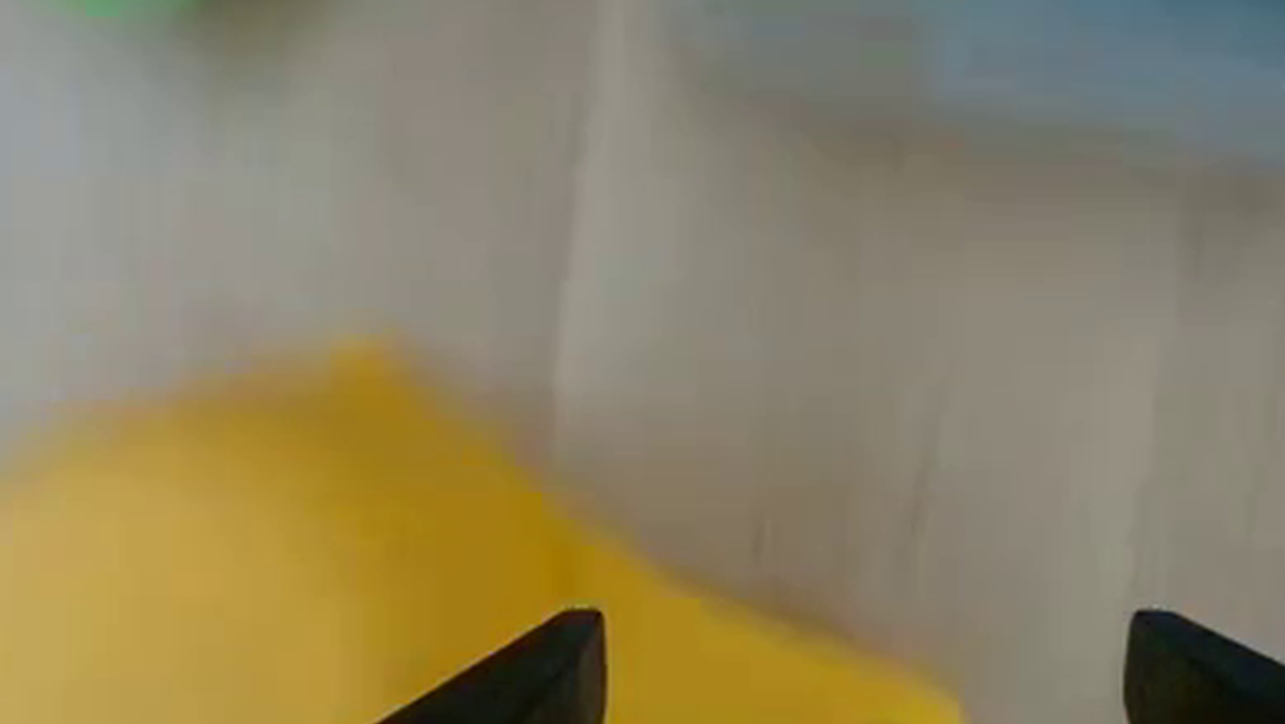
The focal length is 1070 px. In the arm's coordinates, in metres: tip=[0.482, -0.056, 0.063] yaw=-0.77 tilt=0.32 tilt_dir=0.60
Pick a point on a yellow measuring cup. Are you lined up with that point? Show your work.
Yellow measuring cup: pixel (196, 652)
Going straight down, the gripper lands at: (801, 569)
Offset right in the picture ≈ -0.074 m
Offset up in the picture ≈ -0.003 m
Picture right, in the arm's axes = (cos(yaw), sin(yaw)) = (cos(-0.77), sin(-0.77)) = (0.718, -0.696)
Picture up, in the arm's axes = (-sin(yaw), cos(yaw)) = (0.696, 0.718)
Move = offset right × picture right + offset up × picture up = -0.074 × (0.718, -0.696) + (-0.003) × (0.696, 0.718) = (-0.055, 0.049) m
Goal = tip + move = (0.482, -0.056) + (-0.055, 0.049) = (0.427, -0.007) m
Distance to move = √((-0.055)² + 0.049²) = 0.074 m
Lined up (within 0.02 m)? 0.074 ≥ 0.02, so no
